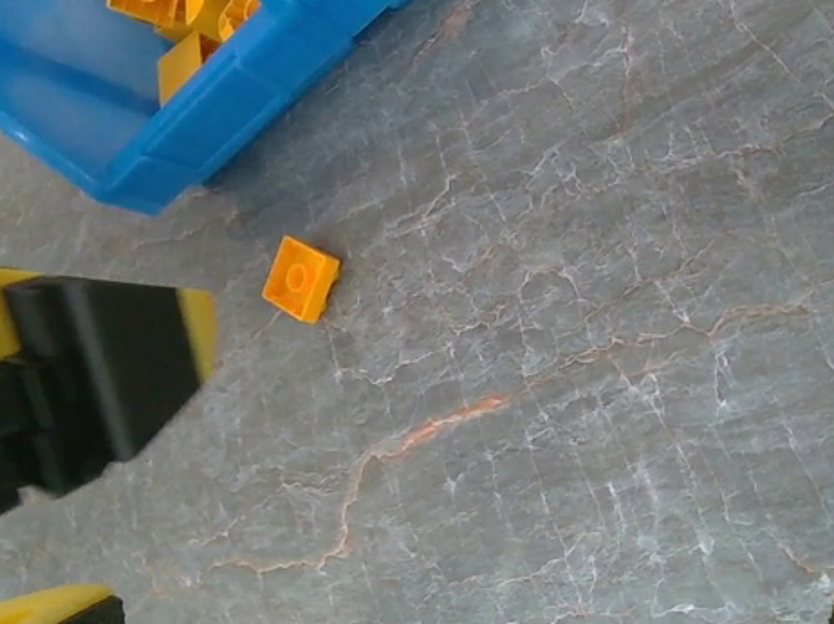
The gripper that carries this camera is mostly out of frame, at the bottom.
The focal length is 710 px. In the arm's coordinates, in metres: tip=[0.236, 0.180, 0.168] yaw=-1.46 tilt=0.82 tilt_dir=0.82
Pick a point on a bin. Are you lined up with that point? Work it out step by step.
Bin: at (157, 143)
Going straight down, the gripper lands at: (759, 521)
Offset right in the picture ≈ -0.243 m
Offset up in the picture ≈ 0.163 m
Picture right, in the arm's axes = (cos(yaw), sin(yaw)) = (cos(-1.46), sin(-1.46)) = (0.111, -0.994)
Picture up, in the arm's axes = (-sin(yaw), cos(yaw)) = (0.994, 0.111)
Move = offset right · picture right + offset up · picture up = -0.243 · (0.111, -0.994) + 0.163 · (0.994, 0.111) = (0.135, 0.260) m
New position = tip + move = (0.236, 0.180) + (0.135, 0.260) = (0.371, 0.440) m
Distance to move = √(0.135² + 0.260²) = 0.293 m
Lined up (within 0.02 m)? 0.293 ≥ 0.02, so no
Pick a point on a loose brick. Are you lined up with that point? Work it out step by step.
Loose brick: at (300, 276)
Going straight down, the gripper lands at: (759, 521)
Offset right in the picture ≈ -0.193 m
Offset up in the picture ≈ 0.101 m
Picture right, in the arm's axes = (cos(yaw), sin(yaw)) = (cos(-1.46), sin(-1.46)) = (0.111, -0.994)
Picture up, in the arm's axes = (-sin(yaw), cos(yaw)) = (0.994, 0.111)
Move = offset right · picture right + offset up · picture up = -0.193 · (0.111, -0.994) + 0.101 · (0.994, 0.111) = (0.079, 0.203) m
New position = tip + move = (0.236, 0.180) + (0.079, 0.203) = (0.315, 0.383) m
Distance to move = √(0.079² + 0.203²) = 0.218 m
Lined up (within 0.02 m)? 0.218 ≥ 0.02, so no
